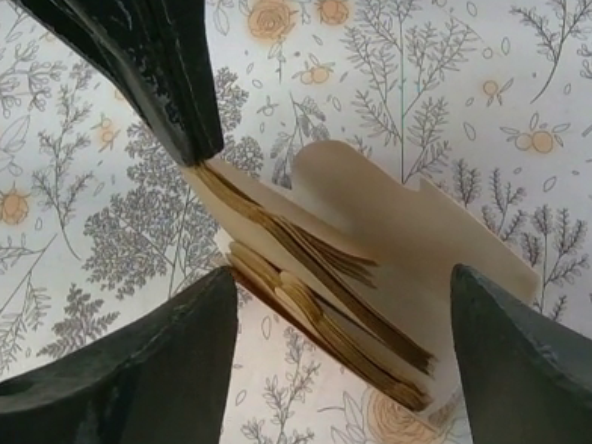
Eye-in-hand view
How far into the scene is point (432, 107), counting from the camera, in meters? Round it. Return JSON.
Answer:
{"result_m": 0.32}
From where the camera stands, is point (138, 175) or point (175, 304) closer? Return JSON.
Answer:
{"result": "point (175, 304)"}
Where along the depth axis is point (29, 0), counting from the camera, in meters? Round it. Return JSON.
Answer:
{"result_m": 0.15}
